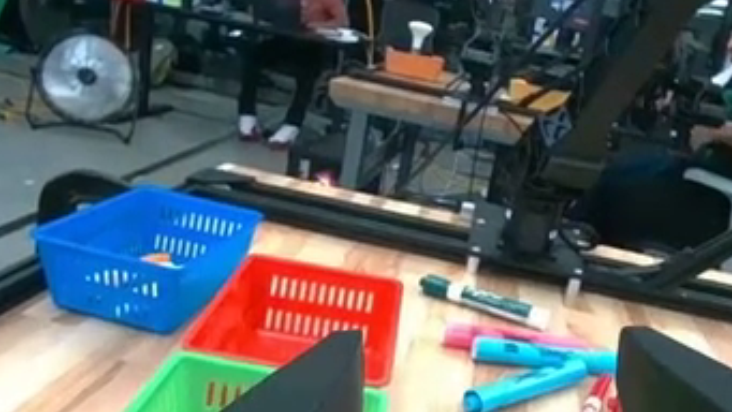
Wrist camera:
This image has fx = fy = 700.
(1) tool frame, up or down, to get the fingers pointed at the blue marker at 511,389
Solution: It's down in the gripper's frame.
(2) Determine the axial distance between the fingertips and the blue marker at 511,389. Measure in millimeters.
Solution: Looks like 320 mm.
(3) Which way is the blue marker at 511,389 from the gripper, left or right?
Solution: Should be right.
